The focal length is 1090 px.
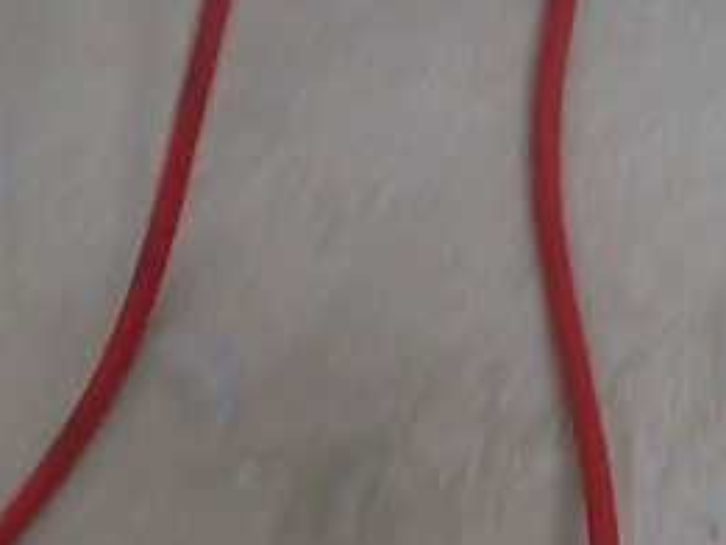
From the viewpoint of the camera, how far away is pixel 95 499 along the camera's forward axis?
12.1 cm

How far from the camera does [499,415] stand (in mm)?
127

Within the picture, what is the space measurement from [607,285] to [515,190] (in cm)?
1.5

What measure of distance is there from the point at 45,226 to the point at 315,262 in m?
0.032

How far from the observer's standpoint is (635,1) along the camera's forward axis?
13.4cm

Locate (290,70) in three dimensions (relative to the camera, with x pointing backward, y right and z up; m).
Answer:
(-0.129, -0.009, 0.024)

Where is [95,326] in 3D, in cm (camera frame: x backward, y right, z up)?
(-12.3, -3.1, -0.6)

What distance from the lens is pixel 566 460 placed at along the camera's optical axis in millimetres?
127

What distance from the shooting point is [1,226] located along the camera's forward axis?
123 millimetres

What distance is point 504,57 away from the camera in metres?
0.132

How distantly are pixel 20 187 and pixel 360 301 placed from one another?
42mm

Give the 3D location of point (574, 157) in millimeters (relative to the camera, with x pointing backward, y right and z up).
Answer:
(-131, 24, 13)

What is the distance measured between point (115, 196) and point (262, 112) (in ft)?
0.065

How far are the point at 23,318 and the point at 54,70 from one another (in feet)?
0.096

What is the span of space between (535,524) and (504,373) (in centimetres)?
1.8

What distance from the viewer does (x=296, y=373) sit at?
0.125 meters

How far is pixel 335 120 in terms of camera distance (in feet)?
0.422

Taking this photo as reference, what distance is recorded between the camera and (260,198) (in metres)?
0.127
